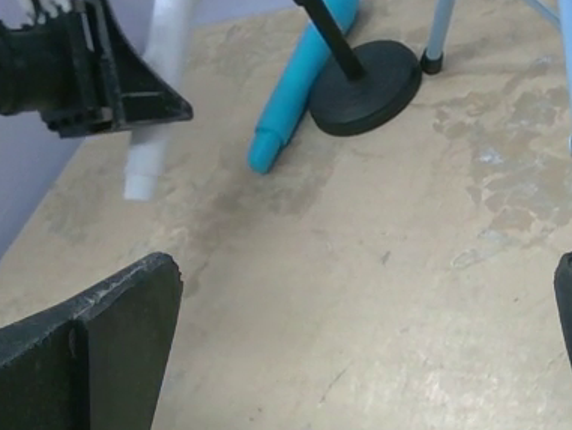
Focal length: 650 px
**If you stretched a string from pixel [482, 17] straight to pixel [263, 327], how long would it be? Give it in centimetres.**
33.5 centimeters.

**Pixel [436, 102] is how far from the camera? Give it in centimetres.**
53.4 centimeters.

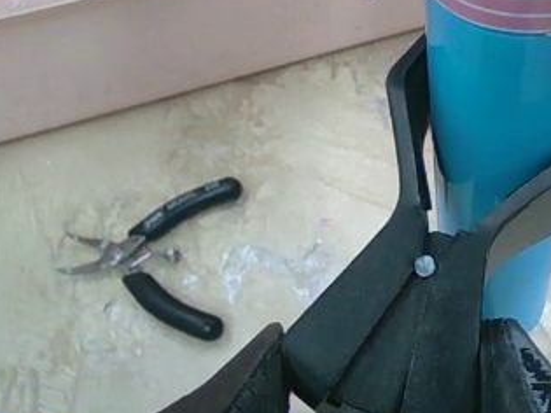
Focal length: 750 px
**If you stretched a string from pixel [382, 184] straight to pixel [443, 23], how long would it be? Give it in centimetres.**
29.7 centimeters.

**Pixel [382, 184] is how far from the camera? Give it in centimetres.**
41.0 centimeters.

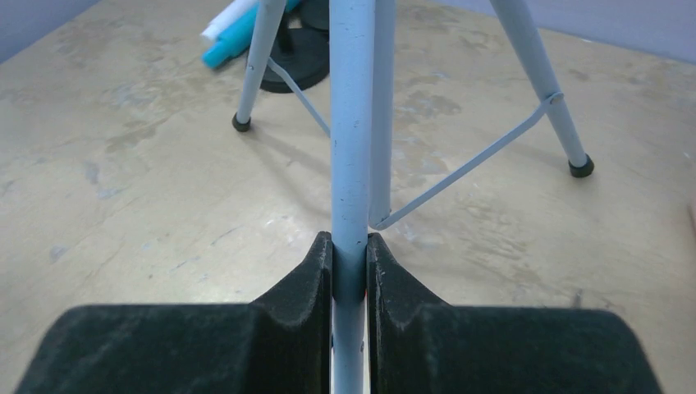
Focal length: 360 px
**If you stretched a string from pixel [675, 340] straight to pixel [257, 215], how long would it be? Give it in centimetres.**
34.7 centimeters.

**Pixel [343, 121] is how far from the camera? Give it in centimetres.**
10.7 centimeters.

